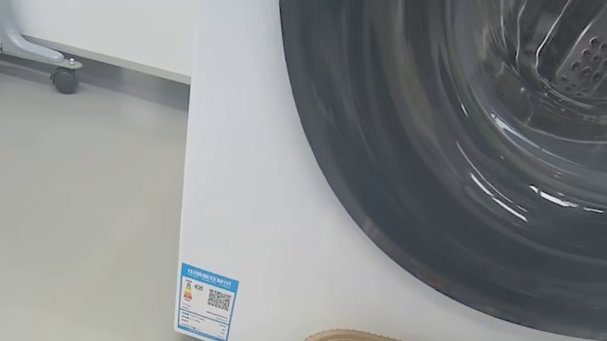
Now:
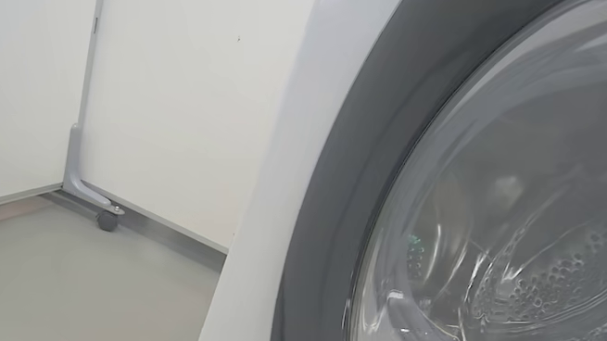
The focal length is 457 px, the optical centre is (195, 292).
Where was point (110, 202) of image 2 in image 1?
[63, 55]
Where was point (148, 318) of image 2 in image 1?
[135, 189]
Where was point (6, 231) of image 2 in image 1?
out of view
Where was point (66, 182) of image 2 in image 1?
[4, 41]
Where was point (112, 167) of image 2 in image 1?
[54, 8]
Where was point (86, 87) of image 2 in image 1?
out of view
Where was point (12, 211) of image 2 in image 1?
out of view
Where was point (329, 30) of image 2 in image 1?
out of view
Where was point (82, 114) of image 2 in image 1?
out of view
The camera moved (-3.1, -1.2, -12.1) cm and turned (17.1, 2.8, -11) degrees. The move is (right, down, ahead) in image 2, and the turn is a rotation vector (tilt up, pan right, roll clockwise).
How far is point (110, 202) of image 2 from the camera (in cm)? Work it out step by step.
Match in image 1: (63, 55)
Lens distortion: small
Corrected for the turn = (63, 55) rotated by (-17.1, -2.8, 11) degrees = (85, 186)
Parallax in x = 85 - 110 = -25 px
Pixels from centre = 85 - 195 = -110 px
Depth = (focal length * move right - pixels from centre * move ahead) / parallax = (457 * (-3.1) - (-110) * (-12.1)) / (-25) = (-1416.7 - 1331) / (-25) = -2747.7 / (-25) = 109.9 cm
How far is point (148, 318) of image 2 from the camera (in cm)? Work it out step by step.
Match in image 1: (135, 189)
Lens distortion: small
Corrected for the turn = (135, 189) rotated by (-17.1, -2.8, 11) degrees = (121, 315)
Parallax in x = 121 - 148 = -27 px
Pixels from centre = 121 - 195 = -74 px
Depth = (focal length * move right - pixels from centre * move ahead) / parallax = (457 * (-3.1) - (-74) * (-12.1)) / (-27) = (-1416.7 - 895.4) / (-27) = -2312.1 / (-27) = 85.6 cm
